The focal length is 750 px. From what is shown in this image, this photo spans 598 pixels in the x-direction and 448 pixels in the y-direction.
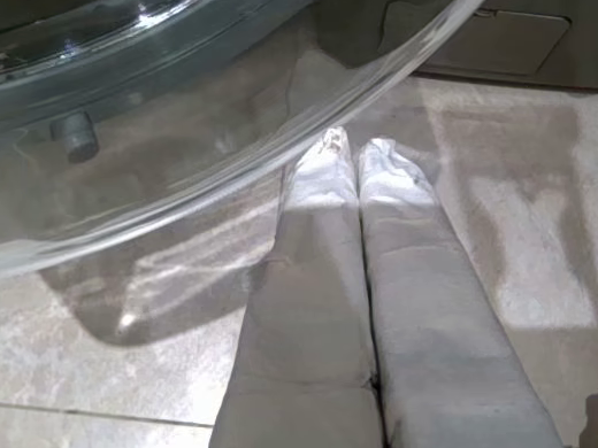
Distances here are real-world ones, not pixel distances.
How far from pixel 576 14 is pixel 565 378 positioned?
351mm

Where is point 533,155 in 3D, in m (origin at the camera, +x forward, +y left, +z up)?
(0.821, -0.251, 0.075)

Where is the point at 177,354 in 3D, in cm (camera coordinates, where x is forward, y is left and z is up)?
(75.4, 12.4, -13.0)

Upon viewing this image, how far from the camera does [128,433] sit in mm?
732

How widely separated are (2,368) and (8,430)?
0.200 ft

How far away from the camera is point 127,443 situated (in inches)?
28.71

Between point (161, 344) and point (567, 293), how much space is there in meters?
0.417

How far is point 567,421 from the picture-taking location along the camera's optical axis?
74.0cm

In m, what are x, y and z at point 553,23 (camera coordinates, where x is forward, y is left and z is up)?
(0.706, -0.236, 0.188)

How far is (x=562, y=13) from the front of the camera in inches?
27.14

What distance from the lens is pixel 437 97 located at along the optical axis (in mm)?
839

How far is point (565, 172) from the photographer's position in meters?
0.817

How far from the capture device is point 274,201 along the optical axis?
79.8 centimetres

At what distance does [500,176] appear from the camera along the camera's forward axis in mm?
813

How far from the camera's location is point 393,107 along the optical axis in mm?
831
